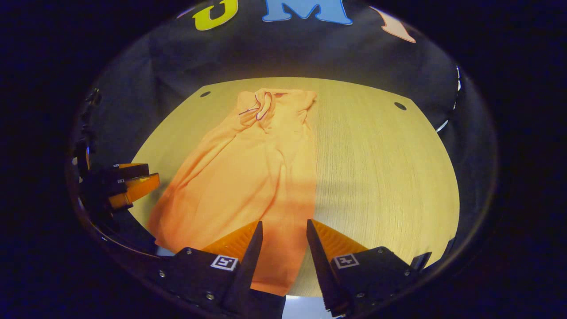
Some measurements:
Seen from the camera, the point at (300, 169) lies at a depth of 9.6 inches.
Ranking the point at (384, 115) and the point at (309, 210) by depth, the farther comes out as the point at (384, 115).
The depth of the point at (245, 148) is 11.0 inches.
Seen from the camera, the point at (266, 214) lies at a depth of 7.8 inches.
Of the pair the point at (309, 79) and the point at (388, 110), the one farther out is the point at (309, 79).
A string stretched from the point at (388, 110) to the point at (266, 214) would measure 19.4 inches.
